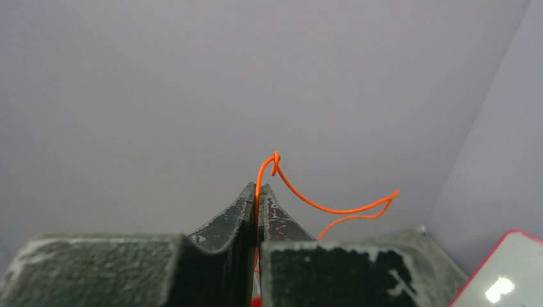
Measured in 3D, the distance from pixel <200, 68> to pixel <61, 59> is 225 mm.
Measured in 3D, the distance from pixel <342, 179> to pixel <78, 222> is 650 mm.
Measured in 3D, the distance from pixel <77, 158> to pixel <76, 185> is 62 mm.
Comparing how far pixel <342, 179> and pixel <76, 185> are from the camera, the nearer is pixel <76, 185>.
